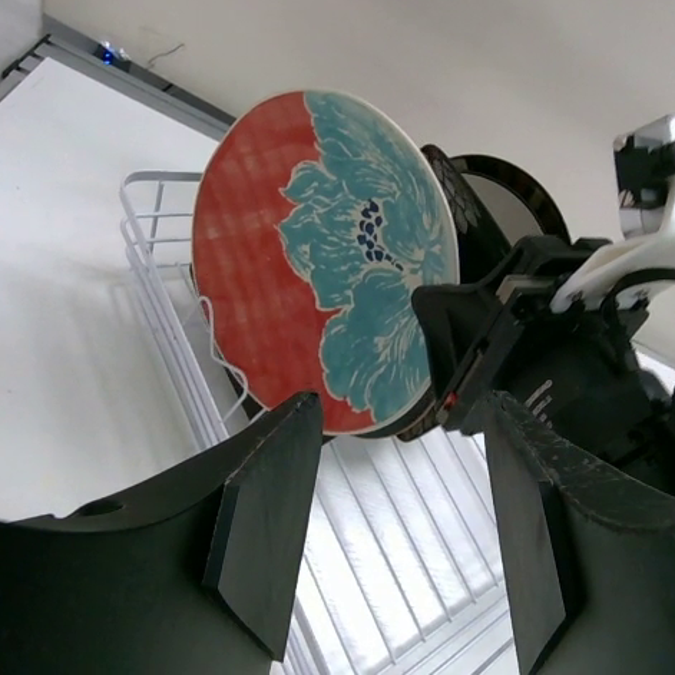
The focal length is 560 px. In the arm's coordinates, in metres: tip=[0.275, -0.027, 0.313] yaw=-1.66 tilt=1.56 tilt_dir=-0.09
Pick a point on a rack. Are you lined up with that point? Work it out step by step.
Rack: pixel (377, 538)
Spot straight below the gripper: (169, 620)
Offset right in the image: about 0.146 m
Offset up in the image: about 0.079 m
Image right, in the arm's axes = (cos(yaw), sin(yaw)) = (cos(-1.66), sin(-1.66)) = (-0.089, -0.996)
Image up, in the arm's axes = (-sin(yaw), cos(yaw)) = (0.996, -0.089)
Move = offset right * image right + offset up * image up = 0.146 * (-0.089, -0.996) + 0.079 * (0.996, -0.089) = (0.066, -0.152) m
New position = tip + move = (0.275, -0.027) + (0.066, -0.152) = (0.341, -0.179) m
Length of the move = sqrt(0.066^2 + (-0.152)^2) = 0.166 m
Lined up (within 0.02 m)? 0.166 >= 0.02, so no
